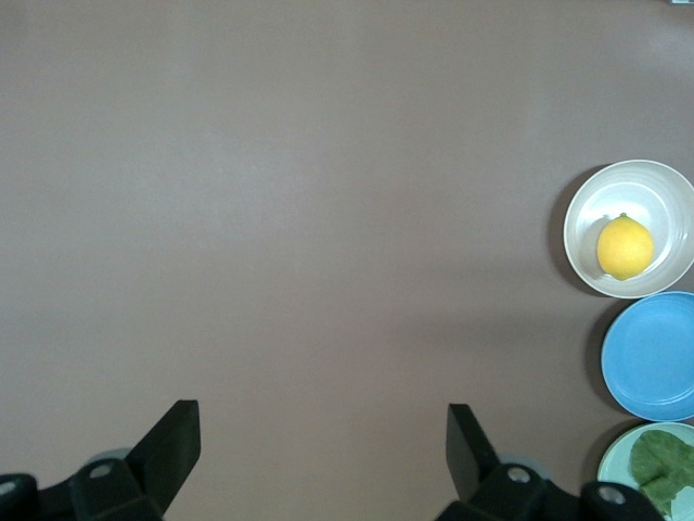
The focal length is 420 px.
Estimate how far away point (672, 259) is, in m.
0.61
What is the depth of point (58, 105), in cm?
61.8
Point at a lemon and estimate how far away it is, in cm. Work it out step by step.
Pixel: (625, 241)
Edge pixels: (604, 228), (645, 269)
Apparent span = √((645 - 604)² + (269 - 228)²) = 58 px
Physical span ≈ 7.6 cm
Distance from the camera = focal length · physical span / apparent span = 420 · 7.6 / 58 = 55.0 cm
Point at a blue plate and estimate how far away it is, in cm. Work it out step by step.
Pixel: (648, 341)
Edge pixels: (647, 297), (647, 419)
Apparent span = 419 - 297 = 122 px
Physical span ≈ 18.6 cm
Distance from the camera = focal length · physical span / apparent span = 420 · 18.6 / 122 = 64.0 cm
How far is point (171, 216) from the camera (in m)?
0.63
